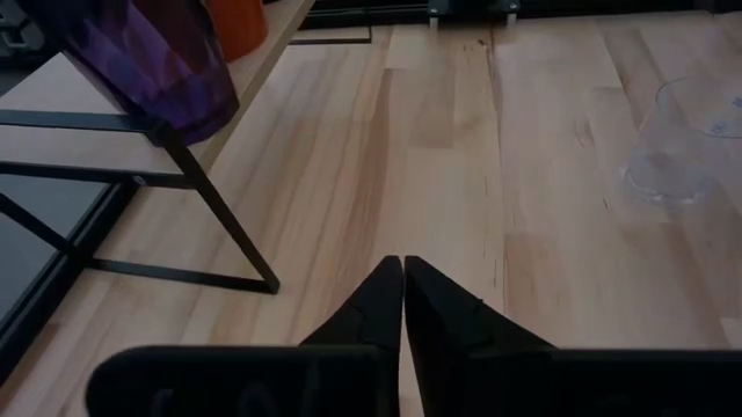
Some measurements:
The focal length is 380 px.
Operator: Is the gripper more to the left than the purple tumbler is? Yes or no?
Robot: No.
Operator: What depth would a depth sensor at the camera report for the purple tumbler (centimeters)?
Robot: About 17.5cm.
